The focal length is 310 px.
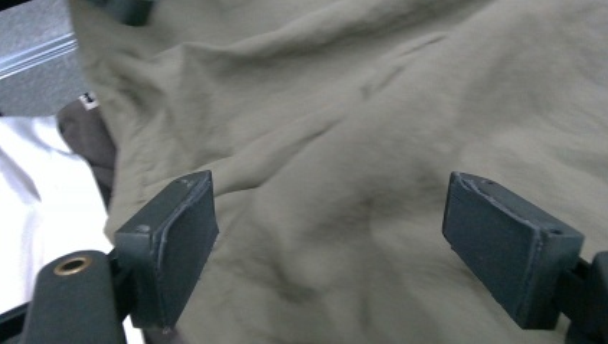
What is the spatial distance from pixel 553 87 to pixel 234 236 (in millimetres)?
181

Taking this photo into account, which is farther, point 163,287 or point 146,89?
point 146,89

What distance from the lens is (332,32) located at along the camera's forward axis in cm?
16.8

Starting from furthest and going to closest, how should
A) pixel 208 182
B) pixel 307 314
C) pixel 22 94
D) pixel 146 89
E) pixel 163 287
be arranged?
1. pixel 22 94
2. pixel 146 89
3. pixel 307 314
4. pixel 208 182
5. pixel 163 287

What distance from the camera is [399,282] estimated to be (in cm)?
13.1

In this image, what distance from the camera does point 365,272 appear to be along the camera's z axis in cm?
13.4

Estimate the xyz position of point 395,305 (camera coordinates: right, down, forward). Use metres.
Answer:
(0.037, 0.055, 0.128)

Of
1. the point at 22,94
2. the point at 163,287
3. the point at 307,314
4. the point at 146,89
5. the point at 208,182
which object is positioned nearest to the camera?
the point at 163,287

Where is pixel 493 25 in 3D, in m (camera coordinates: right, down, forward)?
(0.084, -0.065, 0.138)

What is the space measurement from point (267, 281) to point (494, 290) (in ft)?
0.278

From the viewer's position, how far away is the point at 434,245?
13.7 centimetres

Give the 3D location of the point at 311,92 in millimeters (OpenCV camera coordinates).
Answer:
(5, -45, 177)

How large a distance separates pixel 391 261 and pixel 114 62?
188mm

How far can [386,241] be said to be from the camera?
5.48 inches

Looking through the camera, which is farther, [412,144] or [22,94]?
[22,94]

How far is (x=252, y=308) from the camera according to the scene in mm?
128

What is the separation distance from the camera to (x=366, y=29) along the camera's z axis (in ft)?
0.564

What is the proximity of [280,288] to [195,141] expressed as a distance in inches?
3.43

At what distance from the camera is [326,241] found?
140 mm

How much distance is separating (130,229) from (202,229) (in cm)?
2.3

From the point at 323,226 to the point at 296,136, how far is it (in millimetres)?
50

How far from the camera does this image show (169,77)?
16.9 centimetres

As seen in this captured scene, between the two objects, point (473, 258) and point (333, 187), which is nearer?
point (473, 258)
